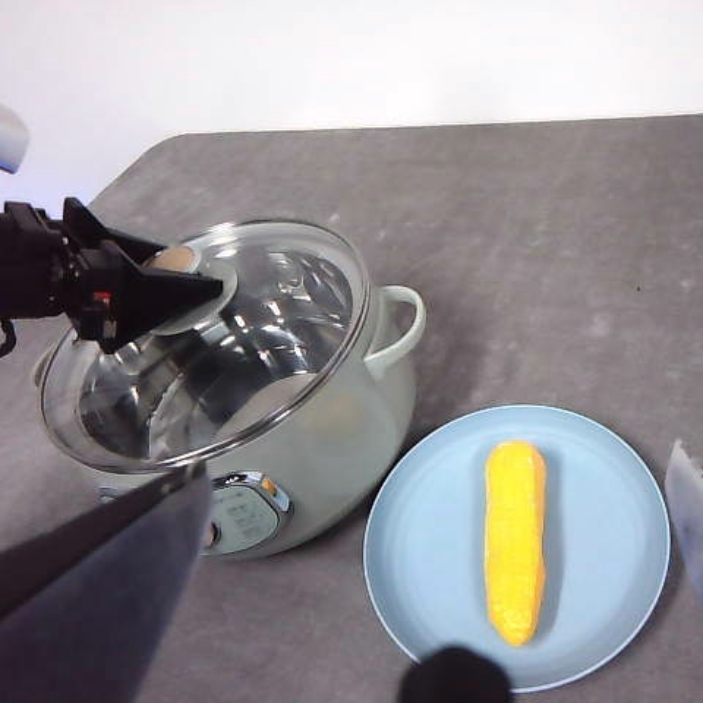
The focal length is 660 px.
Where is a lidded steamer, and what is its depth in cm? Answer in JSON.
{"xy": [333, 441], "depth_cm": 42.9}
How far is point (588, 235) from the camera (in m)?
0.645
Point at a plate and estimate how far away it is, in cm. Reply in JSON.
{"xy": [609, 588], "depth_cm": 41.1}
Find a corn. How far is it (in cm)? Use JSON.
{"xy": [514, 541], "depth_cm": 41.1}
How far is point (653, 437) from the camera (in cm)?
48.0
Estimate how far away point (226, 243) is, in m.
0.528
